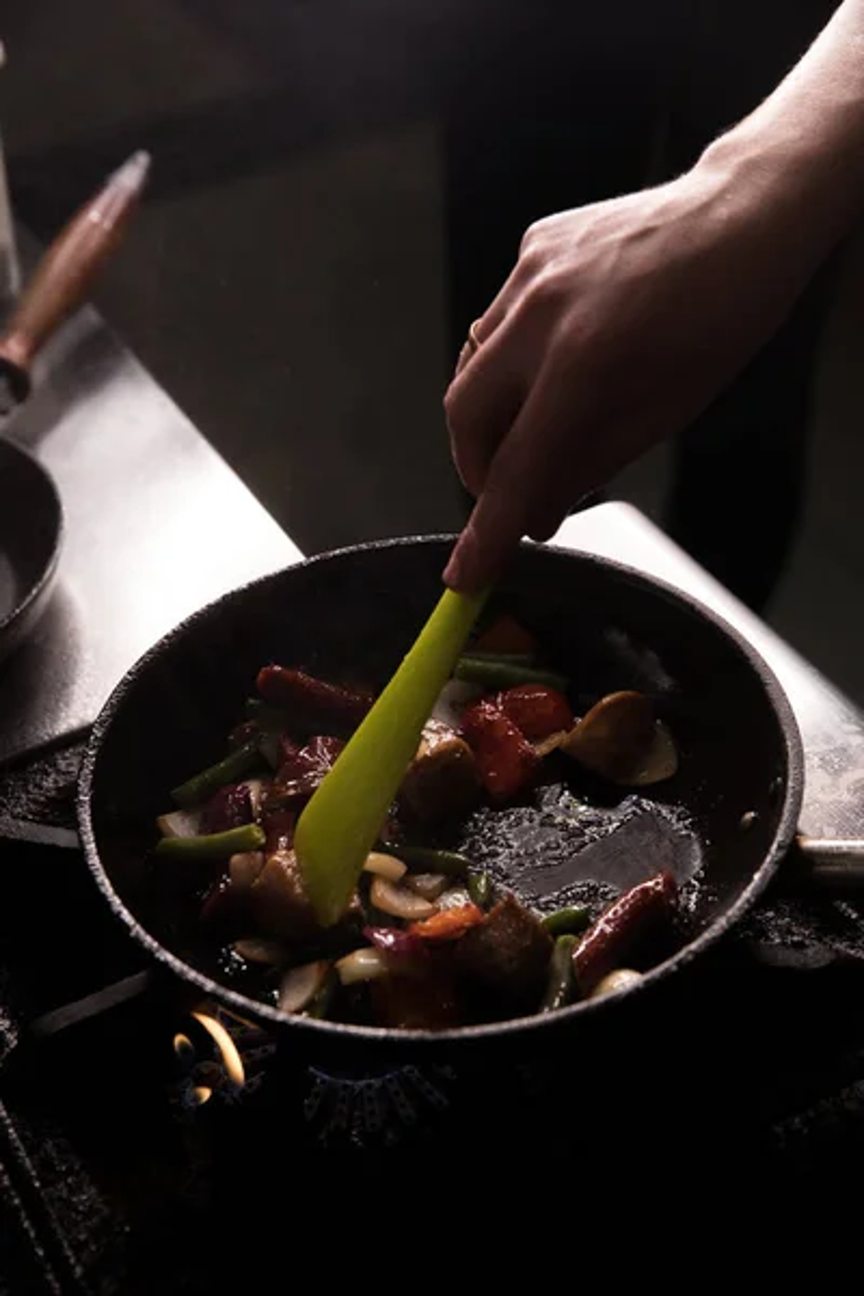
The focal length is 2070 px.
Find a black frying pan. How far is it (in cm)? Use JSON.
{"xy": [513, 843], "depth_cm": 83.6}
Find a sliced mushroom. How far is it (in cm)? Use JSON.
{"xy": [623, 741], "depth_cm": 84.2}
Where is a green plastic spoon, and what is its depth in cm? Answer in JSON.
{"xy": [376, 759], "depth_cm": 78.6}
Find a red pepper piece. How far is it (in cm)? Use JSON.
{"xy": [623, 929], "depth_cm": 75.8}
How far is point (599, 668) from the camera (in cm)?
88.7
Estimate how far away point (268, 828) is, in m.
0.828
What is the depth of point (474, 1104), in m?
0.745
